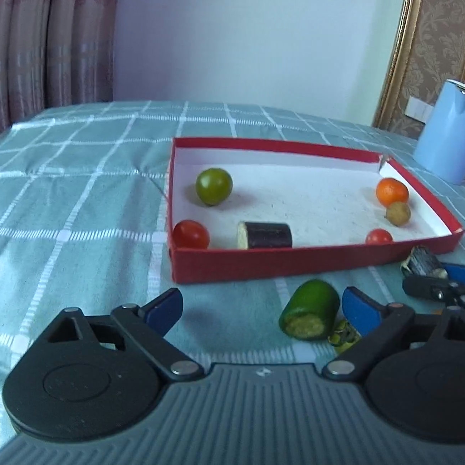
Operator: If the gripper drifted off the small brown fruit at (399, 214) and ended up over the green round fruit at (214, 183), which way did it drift, left or right?
(a) right (b) left
Robot: (b) left
Operator: Tapping the light-blue kettle on its left edge sends it which way, away from the centre or toward the centre of the image?
(a) away from the centre (b) toward the centre
Robot: (a) away from the centre
Operator: Cutting a taut straight cable from the camera to each object, which object, the green round fruit at (214, 183) or the light-blue kettle, gets the longer cable?
(a) the light-blue kettle (b) the green round fruit
Robot: (a) the light-blue kettle
Operator: If someone denied that the light-blue kettle is farther from the camera than the small brown fruit at (399, 214), would they be right or wrong?
(a) wrong (b) right
Robot: (a) wrong
Operator: Suppose something hits the green round fruit at (214, 183) on the side next to the light-blue kettle. Does the green round fruit at (214, 183) move right or left in the image?
(a) left (b) right
Robot: (a) left
